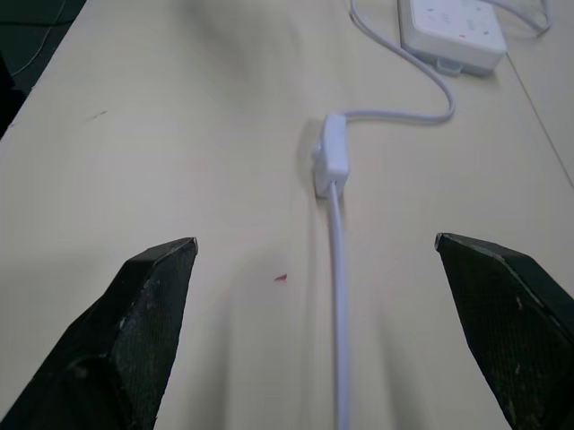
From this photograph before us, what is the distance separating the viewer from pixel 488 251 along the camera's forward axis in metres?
0.079

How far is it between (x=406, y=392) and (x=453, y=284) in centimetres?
10.3

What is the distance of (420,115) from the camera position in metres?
0.280

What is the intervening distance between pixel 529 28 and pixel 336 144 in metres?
0.350

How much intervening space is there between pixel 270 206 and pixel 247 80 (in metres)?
0.112

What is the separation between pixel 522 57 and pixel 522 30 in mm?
58

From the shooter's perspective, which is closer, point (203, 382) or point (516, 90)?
point (203, 382)

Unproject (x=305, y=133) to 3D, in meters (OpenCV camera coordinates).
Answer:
(0.016, -0.057, 0.246)

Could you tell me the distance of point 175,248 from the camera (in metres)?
0.088

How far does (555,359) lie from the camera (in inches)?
2.32

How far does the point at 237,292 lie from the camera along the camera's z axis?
0.181 meters

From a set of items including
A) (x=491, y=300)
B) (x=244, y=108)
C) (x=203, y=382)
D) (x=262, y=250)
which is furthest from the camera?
(x=244, y=108)

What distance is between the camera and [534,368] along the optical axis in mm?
63

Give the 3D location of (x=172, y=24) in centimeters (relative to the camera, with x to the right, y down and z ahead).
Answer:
(-8.8, -15.2, 28.1)

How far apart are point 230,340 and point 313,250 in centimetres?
6.7

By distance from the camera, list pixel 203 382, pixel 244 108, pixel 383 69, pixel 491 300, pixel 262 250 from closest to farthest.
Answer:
pixel 491 300 < pixel 203 382 < pixel 262 250 < pixel 244 108 < pixel 383 69

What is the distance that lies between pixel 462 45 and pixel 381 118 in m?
0.118

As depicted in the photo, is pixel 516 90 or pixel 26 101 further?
pixel 516 90

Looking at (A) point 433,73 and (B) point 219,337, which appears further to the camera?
(A) point 433,73

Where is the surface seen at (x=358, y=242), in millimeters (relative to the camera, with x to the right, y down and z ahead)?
(45, 16, 209)

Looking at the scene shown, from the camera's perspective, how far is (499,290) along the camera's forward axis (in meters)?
0.074

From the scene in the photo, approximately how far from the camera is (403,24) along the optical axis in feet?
1.074

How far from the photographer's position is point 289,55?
28.9 centimetres
